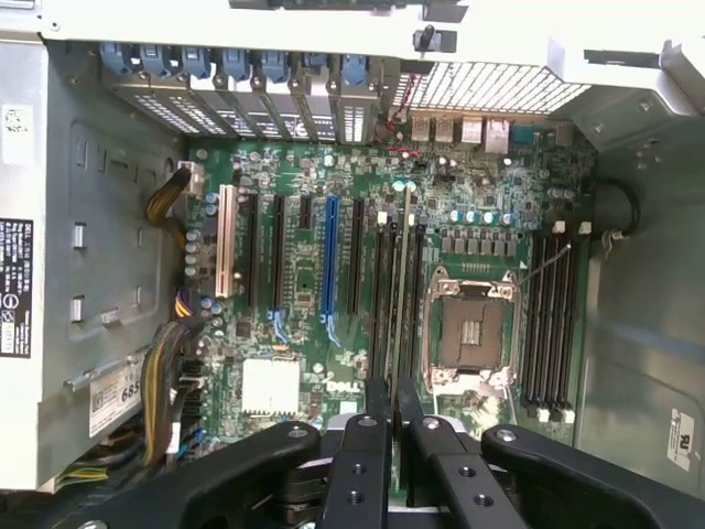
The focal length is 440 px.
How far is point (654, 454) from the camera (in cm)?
26.9
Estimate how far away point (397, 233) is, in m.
0.34
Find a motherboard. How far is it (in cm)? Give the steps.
Location: (344, 265)
Endpoints: (186, 283), (585, 283)
Size in pixels = 585 − 186 = 399 px
Physical size ≈ 31.8 cm
Distance from the camera = focal length × physical size ÷ size in pixels = 440 × 31.8 ÷ 399 = 35.1 cm
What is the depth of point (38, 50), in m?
0.19
